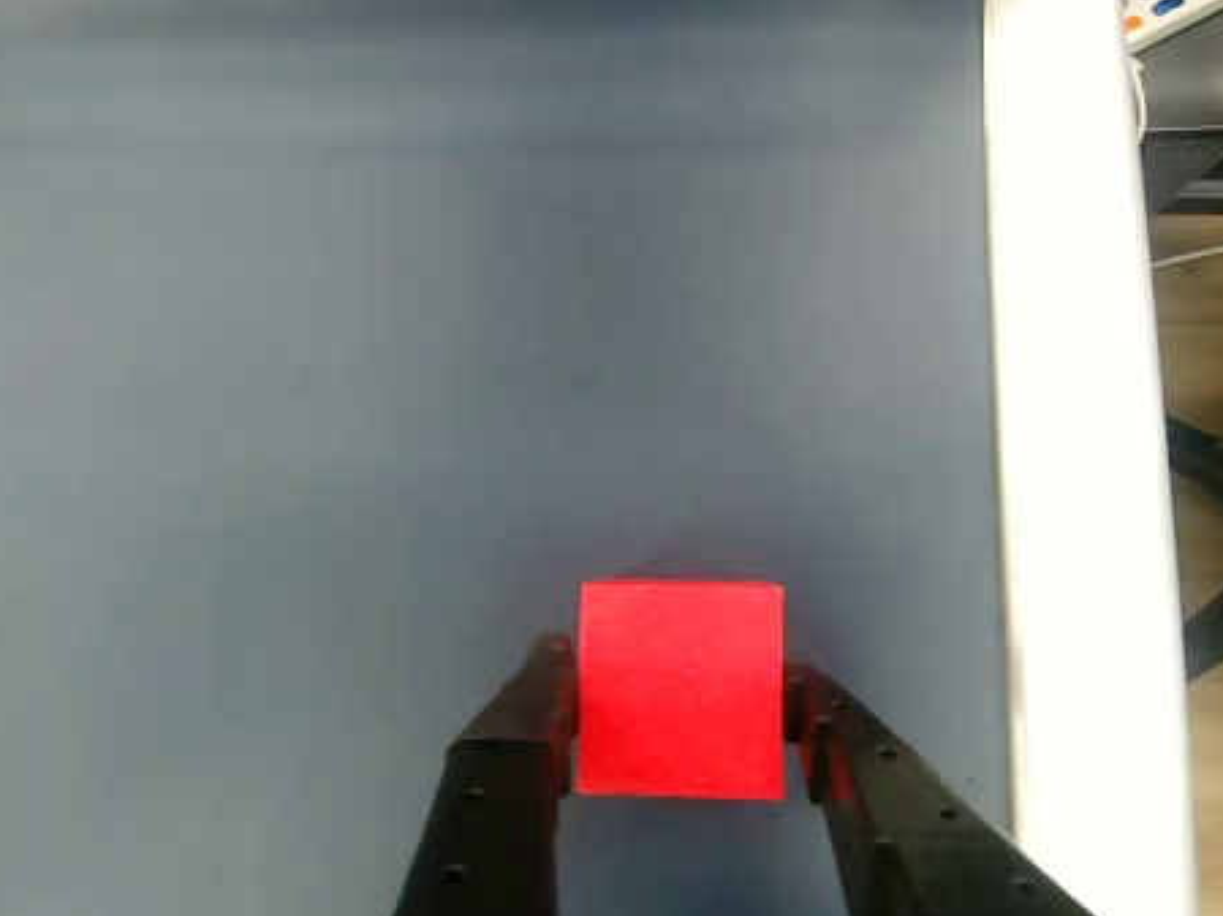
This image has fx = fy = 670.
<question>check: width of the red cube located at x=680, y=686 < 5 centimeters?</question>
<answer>Yes.</answer>
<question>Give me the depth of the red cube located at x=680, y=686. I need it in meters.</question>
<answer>0.12</answer>
